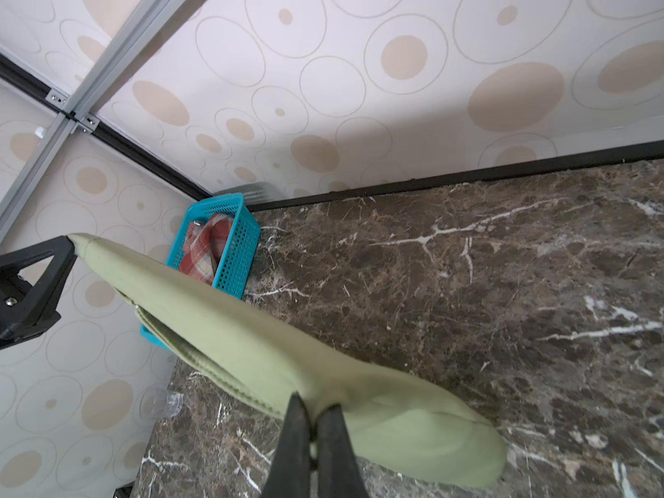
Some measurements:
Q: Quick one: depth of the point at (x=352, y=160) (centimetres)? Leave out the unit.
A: 56.7
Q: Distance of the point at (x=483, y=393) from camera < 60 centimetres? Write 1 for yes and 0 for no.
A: 1
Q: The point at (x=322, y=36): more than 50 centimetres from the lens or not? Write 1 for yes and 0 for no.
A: 0
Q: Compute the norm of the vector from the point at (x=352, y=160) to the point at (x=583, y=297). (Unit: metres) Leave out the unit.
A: 0.403
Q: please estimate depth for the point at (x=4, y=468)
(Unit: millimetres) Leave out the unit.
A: 500
